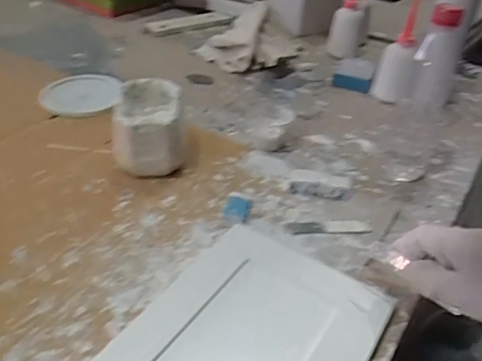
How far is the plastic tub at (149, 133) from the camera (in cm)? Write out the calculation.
Opposite edges: (148, 77), (148, 176)
Real size across the line of sight ≈ 12.4 cm
Apparent size = 176 − 77 = 99 px
Focal length ≈ 460 px
Depth = focal length × real size / apparent size = 460 × 12.4 / 99 = 57.6 cm
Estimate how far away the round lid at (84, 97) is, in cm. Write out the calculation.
Opposite edges: (37, 98), (119, 93)
Real size across the line of sight ≈ 13.0 cm
Apparent size = √((119 − 37)² + (98 − 93)²) = 82 px
Depth = focal length × real size / apparent size = 460 × 13.0 / 82 = 72.9 cm
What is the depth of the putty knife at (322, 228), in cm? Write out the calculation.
Opposite edges: (285, 228), (371, 226)
Real size across the line of sight ≈ 9.6 cm
Apparent size = √((371 − 285)² + (228 − 226)²) = 86 px
Depth = focal length × real size / apparent size = 460 × 9.6 / 86 = 51.3 cm
